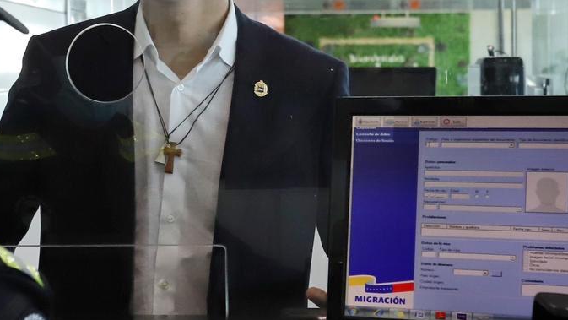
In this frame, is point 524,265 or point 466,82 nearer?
point 524,265

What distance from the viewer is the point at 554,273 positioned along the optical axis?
4.92 ft

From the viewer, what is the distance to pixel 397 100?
5.09 feet

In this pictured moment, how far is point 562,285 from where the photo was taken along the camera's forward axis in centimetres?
150

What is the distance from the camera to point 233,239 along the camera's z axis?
214 cm

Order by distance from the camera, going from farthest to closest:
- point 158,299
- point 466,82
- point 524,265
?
point 466,82 → point 158,299 → point 524,265

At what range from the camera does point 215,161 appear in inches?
84.3

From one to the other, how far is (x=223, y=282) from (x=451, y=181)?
62 centimetres

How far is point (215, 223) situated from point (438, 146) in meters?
0.69

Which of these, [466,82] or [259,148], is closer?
[259,148]

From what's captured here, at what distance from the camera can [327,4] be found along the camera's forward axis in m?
2.78

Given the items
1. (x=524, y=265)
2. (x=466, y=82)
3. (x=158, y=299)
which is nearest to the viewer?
(x=524, y=265)

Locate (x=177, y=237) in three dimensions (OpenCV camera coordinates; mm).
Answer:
(-196, 143, 2123)

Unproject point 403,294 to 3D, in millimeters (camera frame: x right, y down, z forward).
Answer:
(158, 179, 1551)

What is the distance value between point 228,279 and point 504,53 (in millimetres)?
1693

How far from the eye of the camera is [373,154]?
5.15 ft

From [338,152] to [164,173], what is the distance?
63 cm

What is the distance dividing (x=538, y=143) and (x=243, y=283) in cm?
78

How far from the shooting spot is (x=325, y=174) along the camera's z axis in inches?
85.6

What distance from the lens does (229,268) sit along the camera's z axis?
2134mm

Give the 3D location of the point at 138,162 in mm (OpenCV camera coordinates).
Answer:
(-273, 5, 2163)

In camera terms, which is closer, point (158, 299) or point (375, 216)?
point (375, 216)

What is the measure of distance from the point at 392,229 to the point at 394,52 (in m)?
1.92
